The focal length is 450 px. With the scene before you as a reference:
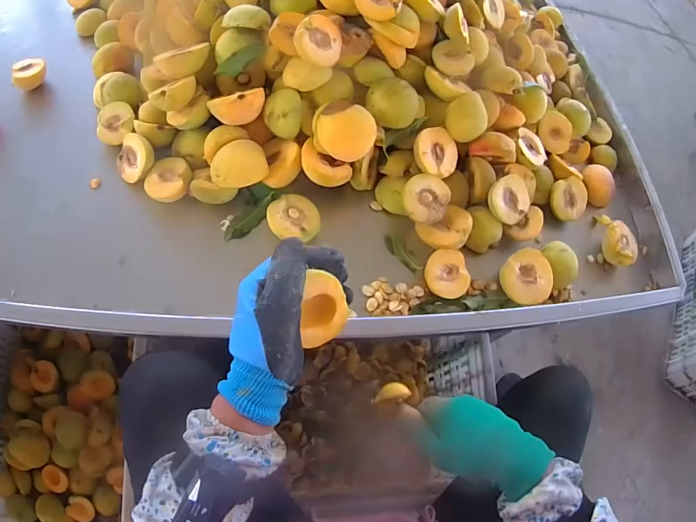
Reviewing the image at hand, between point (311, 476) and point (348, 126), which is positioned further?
point (311, 476)

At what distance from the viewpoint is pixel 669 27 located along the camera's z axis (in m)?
1.79

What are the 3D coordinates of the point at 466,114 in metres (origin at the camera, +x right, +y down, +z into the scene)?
(0.155, -0.180, 0.541)

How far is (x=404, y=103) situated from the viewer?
1.714 ft

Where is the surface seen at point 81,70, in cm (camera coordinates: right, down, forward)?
(-42.6, -30.2, 59.1)

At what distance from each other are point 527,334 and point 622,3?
79.35 inches

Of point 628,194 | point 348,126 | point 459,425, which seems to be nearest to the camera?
point 459,425

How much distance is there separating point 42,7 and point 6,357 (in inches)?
28.13

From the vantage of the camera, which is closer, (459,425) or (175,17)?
(459,425)

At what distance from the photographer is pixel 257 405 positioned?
0.33 metres

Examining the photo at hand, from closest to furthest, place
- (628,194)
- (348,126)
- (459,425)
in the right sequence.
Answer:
(459,425) → (348,126) → (628,194)

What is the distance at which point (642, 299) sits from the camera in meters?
0.53

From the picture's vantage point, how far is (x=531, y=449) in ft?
1.17

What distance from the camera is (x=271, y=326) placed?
0.33 m

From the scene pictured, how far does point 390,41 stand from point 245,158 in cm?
23.1

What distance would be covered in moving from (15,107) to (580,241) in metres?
0.92

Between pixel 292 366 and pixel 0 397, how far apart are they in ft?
2.16

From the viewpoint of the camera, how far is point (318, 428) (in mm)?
752

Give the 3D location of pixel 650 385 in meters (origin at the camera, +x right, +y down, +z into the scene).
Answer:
(0.822, 0.353, 0.984)

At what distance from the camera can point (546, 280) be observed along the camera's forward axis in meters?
0.54

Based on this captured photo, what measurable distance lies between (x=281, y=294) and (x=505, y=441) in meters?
0.24

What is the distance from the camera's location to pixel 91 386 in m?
0.70
